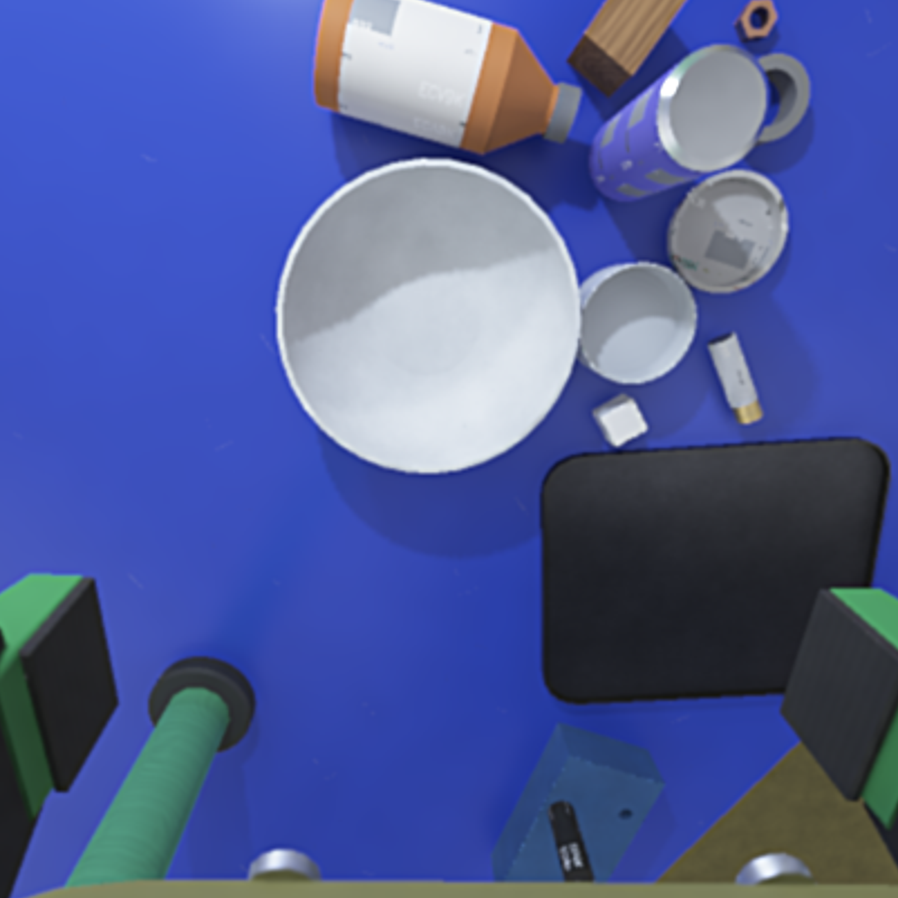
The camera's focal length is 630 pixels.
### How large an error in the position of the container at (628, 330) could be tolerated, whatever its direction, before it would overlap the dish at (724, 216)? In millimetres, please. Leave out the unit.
9

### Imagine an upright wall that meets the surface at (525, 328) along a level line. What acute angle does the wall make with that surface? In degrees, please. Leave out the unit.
50

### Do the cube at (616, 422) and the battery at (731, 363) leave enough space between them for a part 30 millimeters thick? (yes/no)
Yes.

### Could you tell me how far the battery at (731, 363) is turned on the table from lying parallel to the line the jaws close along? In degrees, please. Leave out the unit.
61

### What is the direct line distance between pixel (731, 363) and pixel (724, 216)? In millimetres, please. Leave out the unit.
100

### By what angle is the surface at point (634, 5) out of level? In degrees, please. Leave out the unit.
0

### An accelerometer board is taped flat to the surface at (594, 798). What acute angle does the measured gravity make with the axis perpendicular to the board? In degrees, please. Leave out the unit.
0

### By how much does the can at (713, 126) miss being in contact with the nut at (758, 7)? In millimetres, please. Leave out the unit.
66

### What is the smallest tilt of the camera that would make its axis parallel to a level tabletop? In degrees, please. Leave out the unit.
75

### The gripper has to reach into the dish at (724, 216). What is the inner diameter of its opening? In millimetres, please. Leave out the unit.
69

